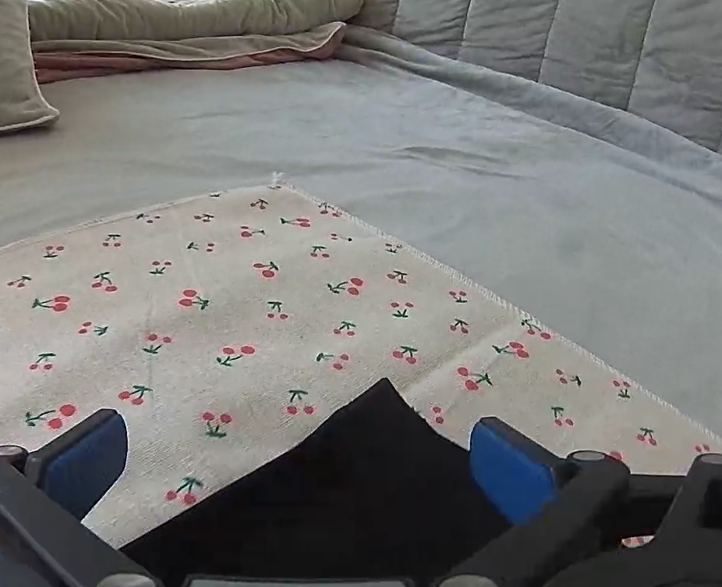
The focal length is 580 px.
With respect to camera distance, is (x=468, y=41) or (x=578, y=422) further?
(x=468, y=41)

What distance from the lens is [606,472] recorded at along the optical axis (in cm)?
9.1

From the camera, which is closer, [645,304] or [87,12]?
[645,304]

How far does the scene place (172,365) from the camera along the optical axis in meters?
0.188

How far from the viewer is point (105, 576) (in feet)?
0.196

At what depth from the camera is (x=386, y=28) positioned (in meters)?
0.846

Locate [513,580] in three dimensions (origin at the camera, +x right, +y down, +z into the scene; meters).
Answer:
(0.020, 0.035, 0.064)

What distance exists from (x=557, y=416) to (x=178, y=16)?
2.206 feet

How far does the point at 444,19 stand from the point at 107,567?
85.5 centimetres

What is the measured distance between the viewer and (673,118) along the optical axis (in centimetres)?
60.6

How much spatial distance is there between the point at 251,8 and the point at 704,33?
0.592 meters

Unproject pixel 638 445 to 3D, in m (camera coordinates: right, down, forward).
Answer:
(0.098, 0.053, 0.183)

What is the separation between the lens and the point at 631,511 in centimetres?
8.7

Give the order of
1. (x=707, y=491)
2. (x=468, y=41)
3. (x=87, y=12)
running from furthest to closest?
(x=468, y=41) → (x=87, y=12) → (x=707, y=491)

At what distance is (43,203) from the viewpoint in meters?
0.284

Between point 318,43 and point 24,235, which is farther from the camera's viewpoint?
point 318,43

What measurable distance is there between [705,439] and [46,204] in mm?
334

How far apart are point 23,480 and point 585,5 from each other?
77.5 cm

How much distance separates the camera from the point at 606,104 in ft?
2.130

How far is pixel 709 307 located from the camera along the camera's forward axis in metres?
0.275

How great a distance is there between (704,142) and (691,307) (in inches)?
17.07

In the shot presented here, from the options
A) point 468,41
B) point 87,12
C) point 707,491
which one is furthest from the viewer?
point 468,41

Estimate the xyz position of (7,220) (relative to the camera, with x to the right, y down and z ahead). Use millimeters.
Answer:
(-183, -38, 261)
